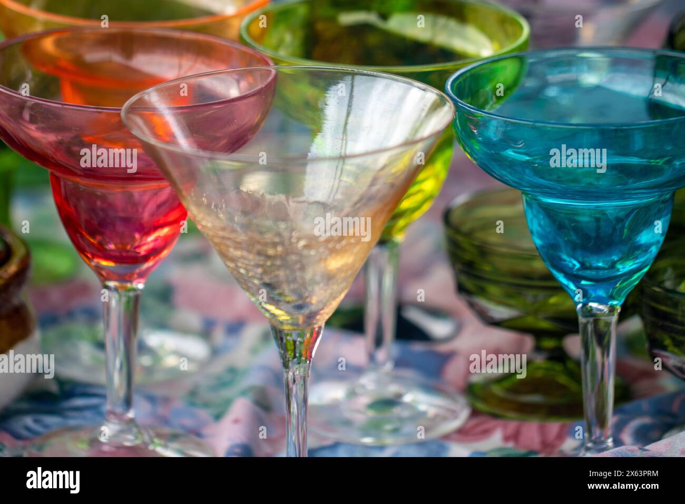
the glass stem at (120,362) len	63 mm
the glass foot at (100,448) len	71 mm
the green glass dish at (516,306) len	100 mm
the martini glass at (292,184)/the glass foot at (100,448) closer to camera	the martini glass
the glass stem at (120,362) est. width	11 mm
